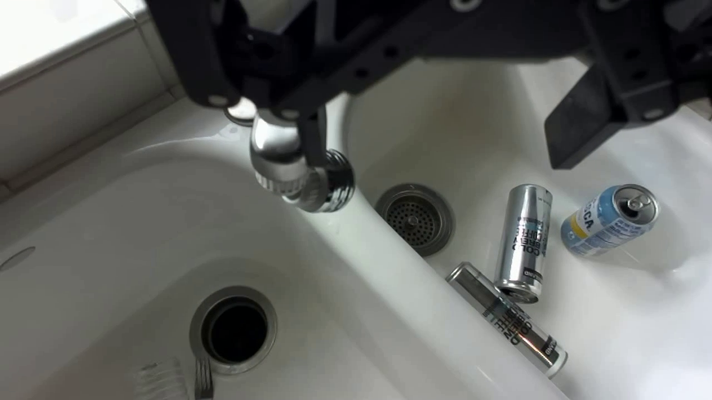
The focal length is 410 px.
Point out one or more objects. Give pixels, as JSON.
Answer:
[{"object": "white divider", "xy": [389, 261]}, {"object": "nozzle", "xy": [281, 153]}]

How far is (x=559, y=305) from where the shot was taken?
36.8 centimetres

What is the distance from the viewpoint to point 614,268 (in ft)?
1.272
